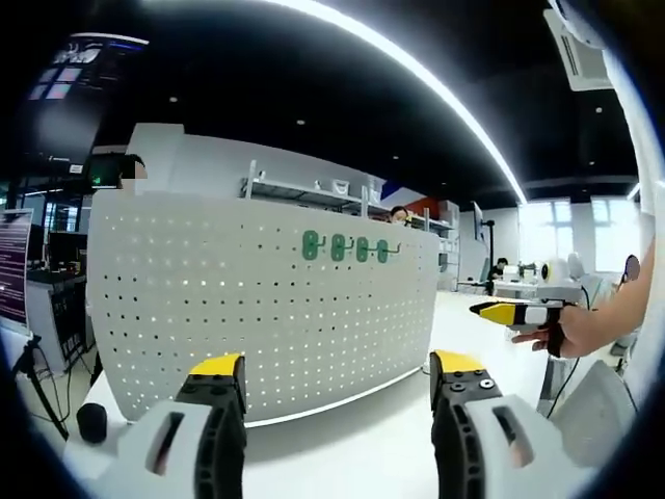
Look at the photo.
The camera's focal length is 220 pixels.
Along the viewing direction, how far away is the point at column 393, row 111? -> 2.171 meters
Identify whichever of the point at column 256, row 301 and the point at column 329, row 396 lies farther from the camera. -> the point at column 329, row 396
Give me the depth of the point at column 374, row 110. -> 2.186 meters
